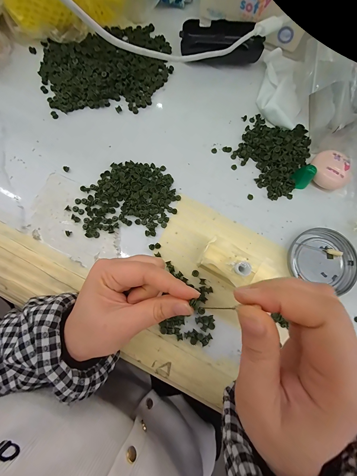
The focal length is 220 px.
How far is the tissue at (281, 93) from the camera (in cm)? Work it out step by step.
Edges: (281, 50), (268, 121)
Physical size ≈ 9.9 cm
Size in the image = sqrt((281 - 268)^2 + (121 - 50)^2) = 72 px
Distance = focal length * physical size / size in the image = 220 * 9.9 / 72 = 30.2 cm
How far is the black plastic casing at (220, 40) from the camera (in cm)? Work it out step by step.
Edges: (179, 36), (265, 38)
Physical size ≈ 12.1 cm
Size in the image = sqrt((265 - 179)^2 + (38 - 36)^2) = 86 px
Distance = focal length * physical size / size in the image = 220 * 12.1 / 86 = 31.0 cm
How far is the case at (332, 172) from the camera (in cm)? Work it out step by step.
Edges: (330, 150), (330, 190)
Physical size ≈ 5.1 cm
Size in the image = 190 - 150 = 40 px
Distance = focal length * physical size / size in the image = 220 * 5.1 / 40 = 28.1 cm
